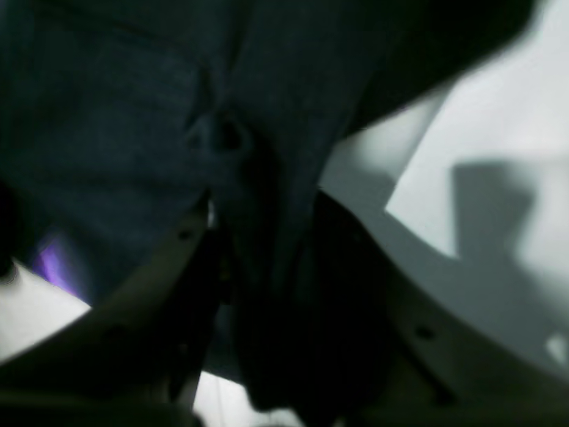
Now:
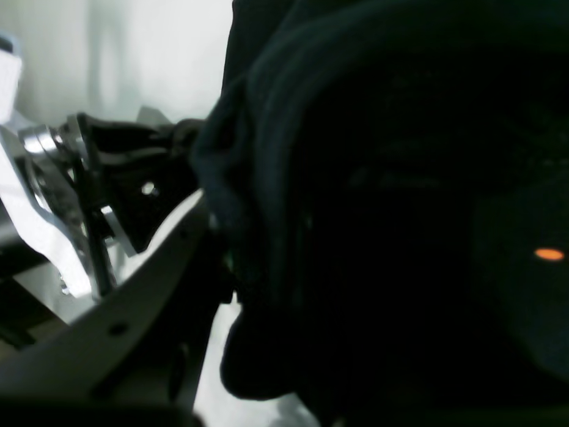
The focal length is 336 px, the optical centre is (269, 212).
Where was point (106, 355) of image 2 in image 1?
on the gripper
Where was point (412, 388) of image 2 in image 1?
on the gripper
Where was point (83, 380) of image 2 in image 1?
on the gripper
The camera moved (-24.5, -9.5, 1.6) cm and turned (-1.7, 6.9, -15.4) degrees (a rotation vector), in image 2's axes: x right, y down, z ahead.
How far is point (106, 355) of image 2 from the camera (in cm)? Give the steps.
Same point in image 1: it moves with the camera, so can't triangulate
Depth ≈ 5.0 cm
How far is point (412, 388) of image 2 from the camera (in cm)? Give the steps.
Same point in image 1: it moves with the camera, so can't triangulate
Depth ≈ 4.6 cm
